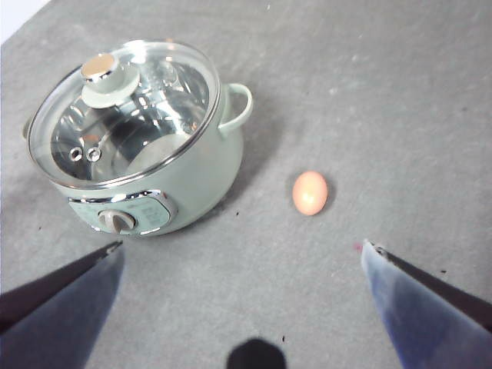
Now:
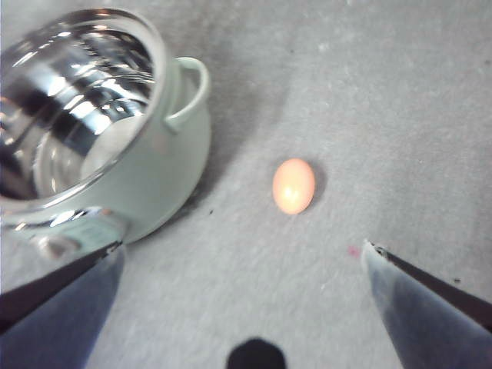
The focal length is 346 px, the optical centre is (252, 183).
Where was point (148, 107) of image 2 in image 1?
[205, 117]
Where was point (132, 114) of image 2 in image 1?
[175, 132]
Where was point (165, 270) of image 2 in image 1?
[196, 259]
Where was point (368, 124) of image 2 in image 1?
[370, 150]
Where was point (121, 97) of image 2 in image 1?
[169, 116]
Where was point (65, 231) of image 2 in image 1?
[127, 208]
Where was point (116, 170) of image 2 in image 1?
[178, 161]
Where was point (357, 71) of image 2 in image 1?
[361, 111]
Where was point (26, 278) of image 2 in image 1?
[67, 263]
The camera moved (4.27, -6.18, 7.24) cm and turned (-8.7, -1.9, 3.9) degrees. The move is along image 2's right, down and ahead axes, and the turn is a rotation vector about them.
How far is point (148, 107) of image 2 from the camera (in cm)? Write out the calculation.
Match in image 1: (205, 117)
Lens distortion: small
Corrected for the turn = (205, 117) rotated by (8.7, 1.9, -3.9) degrees = (209, 64)
Shift in x = 209 − 148 = 61 px
Pixels from centre = 209 − 252 = -43 px
Depth = (focal length × move right − pixels from centre × move ahead) / shift = (346 × 4.27 − (-43) × 7.24) / 61 = (1477.42 − (-311.32)) / 61 = 1788.74 / 61 = 29.3 cm
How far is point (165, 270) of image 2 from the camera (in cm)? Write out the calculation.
Match in image 1: (196, 259)
Lens distortion: small
Corrected for the turn = (196, 259) rotated by (8.7, 1.9, -3.9) degrees = (212, 208)
Shift in y = 208 − 270 = -62 px
Pixels from centre = 208 − 183 = 25 px
Depth = (focal length × move down − pixels from centre × move ahead) / shift = (346 × (-6.18) − 25 × 7.24) / (-62) = (-2138.28 − 181) / (-62) = -2319.28 / (-62) = 37.4 cm
